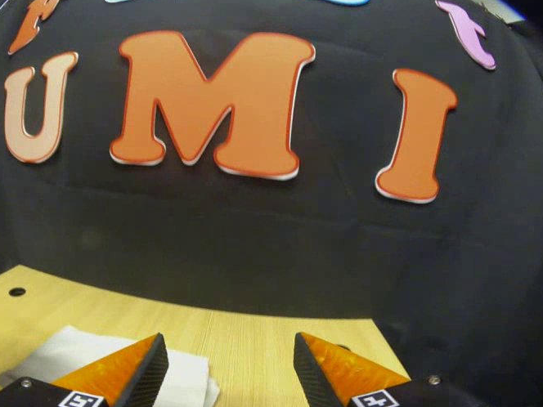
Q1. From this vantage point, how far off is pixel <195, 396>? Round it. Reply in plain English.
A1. That's 0.30 metres.

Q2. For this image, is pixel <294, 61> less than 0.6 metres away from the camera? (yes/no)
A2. Yes.

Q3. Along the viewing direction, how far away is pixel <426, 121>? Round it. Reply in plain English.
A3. Estimated at 0.44 metres.

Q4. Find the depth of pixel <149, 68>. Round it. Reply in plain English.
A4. Approximately 0.40 metres.

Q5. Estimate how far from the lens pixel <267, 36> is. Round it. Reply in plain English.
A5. About 0.39 metres from the camera.

